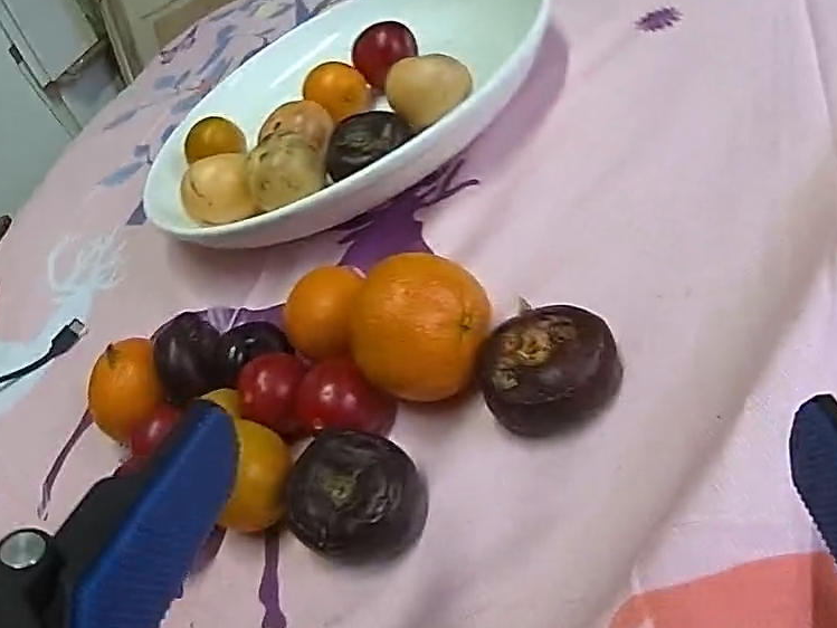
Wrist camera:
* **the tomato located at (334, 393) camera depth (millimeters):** 207
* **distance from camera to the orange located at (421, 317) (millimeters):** 201
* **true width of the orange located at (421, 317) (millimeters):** 41
